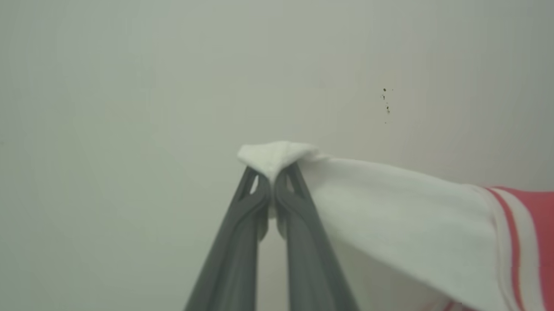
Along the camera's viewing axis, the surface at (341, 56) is 0.36 m out.
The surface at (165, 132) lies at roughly 0.36 m from the camera.
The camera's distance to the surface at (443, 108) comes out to 0.36 m.
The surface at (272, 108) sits 0.36 m from the camera.
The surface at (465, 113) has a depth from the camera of 0.36 m.
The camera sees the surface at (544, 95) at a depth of 0.36 m.
